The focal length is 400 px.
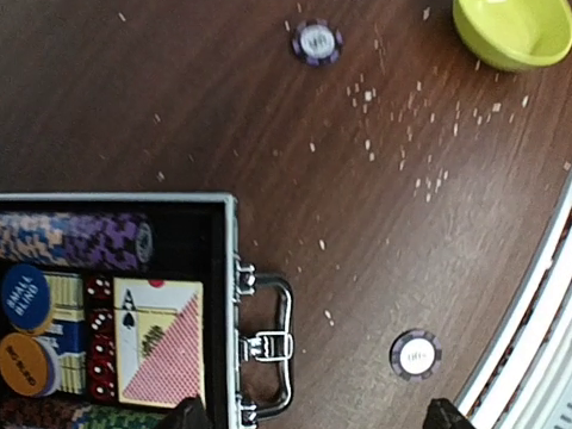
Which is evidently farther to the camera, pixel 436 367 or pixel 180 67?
pixel 180 67

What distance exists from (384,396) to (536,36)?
34.0 cm

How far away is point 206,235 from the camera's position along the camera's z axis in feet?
0.884

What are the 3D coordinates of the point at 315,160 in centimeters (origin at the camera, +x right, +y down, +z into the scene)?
(2.2, -4.0, 29.6)

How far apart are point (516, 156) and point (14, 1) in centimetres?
51.9

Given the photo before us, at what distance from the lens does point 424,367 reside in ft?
0.898

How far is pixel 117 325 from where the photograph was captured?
257 millimetres

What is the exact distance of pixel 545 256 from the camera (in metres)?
0.284

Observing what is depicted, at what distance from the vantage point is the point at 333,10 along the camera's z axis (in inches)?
12.31

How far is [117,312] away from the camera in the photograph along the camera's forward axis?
0.848 feet

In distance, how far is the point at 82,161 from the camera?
30.0cm

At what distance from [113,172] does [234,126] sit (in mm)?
103

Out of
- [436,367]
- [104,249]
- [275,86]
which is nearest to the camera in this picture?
[104,249]

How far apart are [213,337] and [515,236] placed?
24.2 cm

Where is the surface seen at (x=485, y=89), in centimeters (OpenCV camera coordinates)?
(16.9, -10.7, 30.2)

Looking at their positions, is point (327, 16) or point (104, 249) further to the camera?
point (327, 16)

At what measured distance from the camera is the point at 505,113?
0.299 meters

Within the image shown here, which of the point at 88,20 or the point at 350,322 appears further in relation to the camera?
the point at 88,20

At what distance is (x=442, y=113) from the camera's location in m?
0.299

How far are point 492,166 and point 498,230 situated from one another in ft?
0.173

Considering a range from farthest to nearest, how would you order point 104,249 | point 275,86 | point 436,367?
point 275,86
point 436,367
point 104,249

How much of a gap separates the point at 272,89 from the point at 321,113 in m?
0.043

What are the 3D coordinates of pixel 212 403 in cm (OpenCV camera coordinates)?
(-5.0, 12.5, 24.5)
